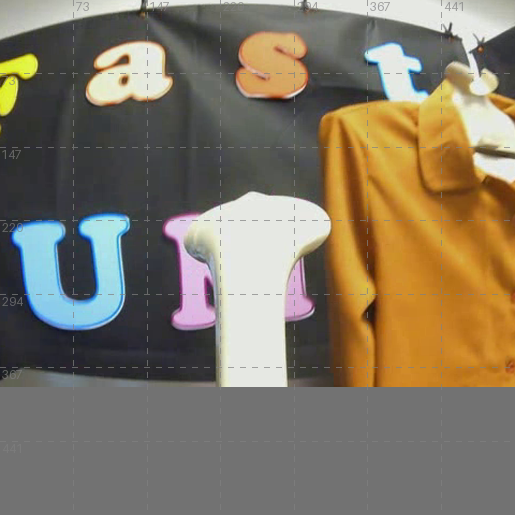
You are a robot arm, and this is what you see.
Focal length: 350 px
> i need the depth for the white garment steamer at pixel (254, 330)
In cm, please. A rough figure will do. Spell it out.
fourteen centimetres
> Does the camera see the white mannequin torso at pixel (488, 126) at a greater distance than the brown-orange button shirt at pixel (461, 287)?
yes
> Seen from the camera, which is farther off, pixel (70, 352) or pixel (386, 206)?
pixel (70, 352)
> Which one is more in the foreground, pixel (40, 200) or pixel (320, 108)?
pixel (40, 200)
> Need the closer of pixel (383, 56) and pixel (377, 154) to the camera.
pixel (377, 154)
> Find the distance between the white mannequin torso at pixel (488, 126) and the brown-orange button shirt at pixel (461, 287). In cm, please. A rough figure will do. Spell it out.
twenty-three centimetres
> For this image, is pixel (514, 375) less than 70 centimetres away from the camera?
yes
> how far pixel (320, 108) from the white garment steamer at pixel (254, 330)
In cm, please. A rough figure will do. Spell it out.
eighty-nine centimetres
